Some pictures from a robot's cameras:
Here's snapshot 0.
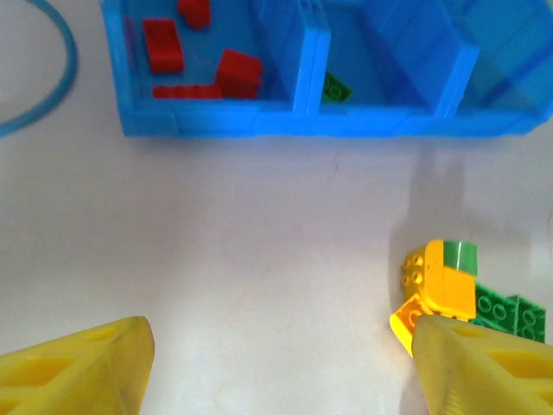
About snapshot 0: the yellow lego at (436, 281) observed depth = 29.3 cm
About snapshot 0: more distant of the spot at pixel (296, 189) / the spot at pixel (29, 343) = the spot at pixel (296, 189)
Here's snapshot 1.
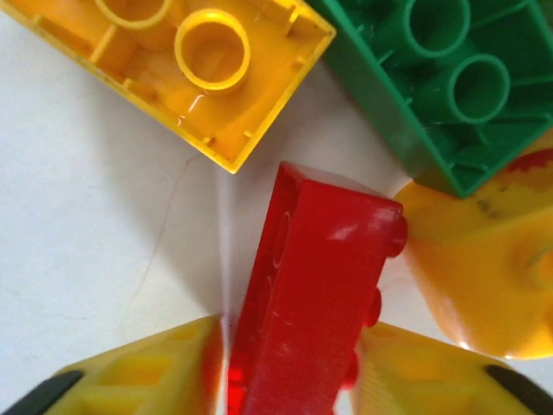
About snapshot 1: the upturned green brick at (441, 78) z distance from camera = 6.8 cm
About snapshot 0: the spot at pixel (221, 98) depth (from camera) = 32.3 cm
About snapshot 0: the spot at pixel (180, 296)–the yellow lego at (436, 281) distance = 21.6 cm
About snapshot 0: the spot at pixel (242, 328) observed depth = 26.8 cm
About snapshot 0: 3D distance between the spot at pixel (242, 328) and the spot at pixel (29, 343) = 14.7 cm
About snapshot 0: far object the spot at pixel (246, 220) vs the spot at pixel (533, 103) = the spot at pixel (533, 103)
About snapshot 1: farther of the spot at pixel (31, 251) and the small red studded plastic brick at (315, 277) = the spot at pixel (31, 251)
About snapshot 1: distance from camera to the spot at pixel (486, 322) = 6.7 cm
